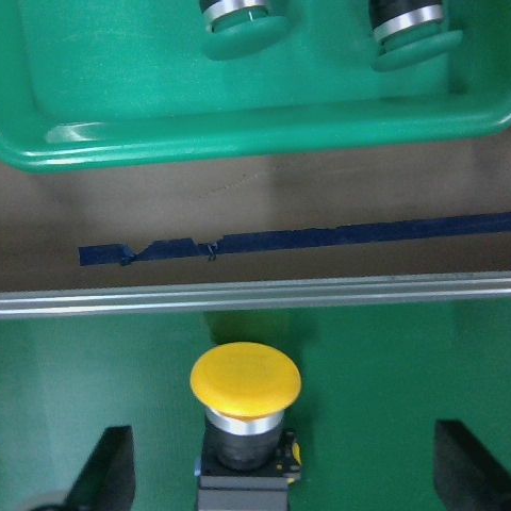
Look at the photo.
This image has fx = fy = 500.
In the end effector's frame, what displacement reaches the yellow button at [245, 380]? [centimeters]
That's 1.1 centimetres left, 0.7 centimetres up and 2.8 centimetres forward.

